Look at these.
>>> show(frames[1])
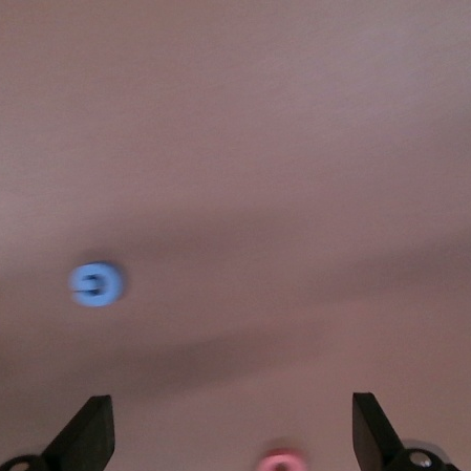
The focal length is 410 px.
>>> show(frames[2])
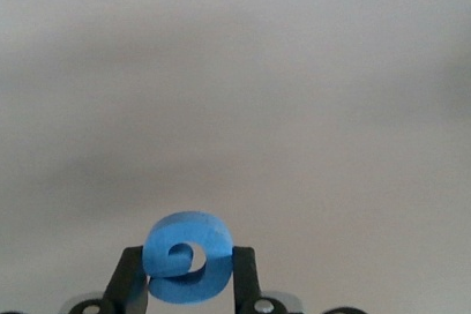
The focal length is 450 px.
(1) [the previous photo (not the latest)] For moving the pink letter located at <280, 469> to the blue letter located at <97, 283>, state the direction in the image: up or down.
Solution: up
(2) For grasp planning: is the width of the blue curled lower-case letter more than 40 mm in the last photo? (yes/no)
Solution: No
